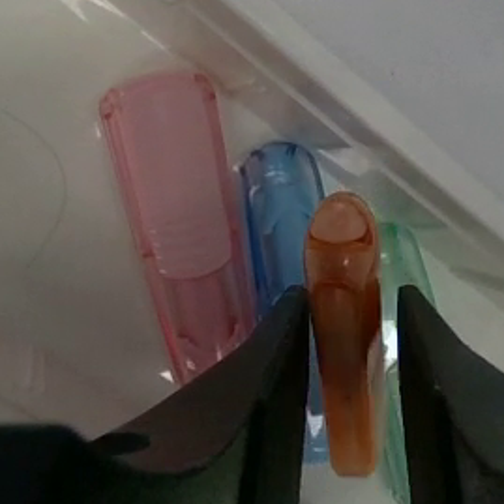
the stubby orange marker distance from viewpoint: 6 in
